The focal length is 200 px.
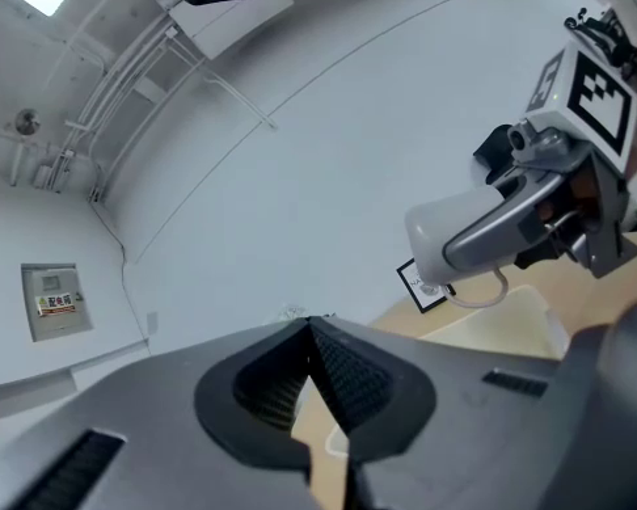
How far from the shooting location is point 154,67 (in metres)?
0.893

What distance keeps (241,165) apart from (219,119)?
0.474 m

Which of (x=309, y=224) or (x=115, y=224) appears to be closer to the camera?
(x=309, y=224)

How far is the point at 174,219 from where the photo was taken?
1.251 m

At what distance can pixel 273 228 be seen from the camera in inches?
44.34

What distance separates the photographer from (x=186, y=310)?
1278 millimetres

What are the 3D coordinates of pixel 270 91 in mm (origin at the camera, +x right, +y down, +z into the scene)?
(-319, -1135, 1063)

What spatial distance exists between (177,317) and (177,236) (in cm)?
62.9

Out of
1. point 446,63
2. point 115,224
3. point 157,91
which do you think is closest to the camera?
point 446,63

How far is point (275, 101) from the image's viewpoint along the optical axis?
3.493 feet

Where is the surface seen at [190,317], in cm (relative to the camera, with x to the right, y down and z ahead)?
(-91.7, 49.2, 127.7)

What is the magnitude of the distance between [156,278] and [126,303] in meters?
0.397

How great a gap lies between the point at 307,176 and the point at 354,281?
2.118 ft

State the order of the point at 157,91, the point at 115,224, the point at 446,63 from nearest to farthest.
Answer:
the point at 446,63
the point at 157,91
the point at 115,224

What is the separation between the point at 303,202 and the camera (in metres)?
1.087

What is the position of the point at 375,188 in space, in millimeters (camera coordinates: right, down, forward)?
(315, -355, 1018)

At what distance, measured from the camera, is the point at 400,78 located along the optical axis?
0.925 metres

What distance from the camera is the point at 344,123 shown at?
1.014 metres

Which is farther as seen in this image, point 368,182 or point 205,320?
point 205,320

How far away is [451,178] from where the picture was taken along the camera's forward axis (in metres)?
0.943

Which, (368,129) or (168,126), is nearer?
(368,129)

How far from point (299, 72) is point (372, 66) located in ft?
1.685

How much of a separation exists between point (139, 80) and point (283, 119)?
1342mm
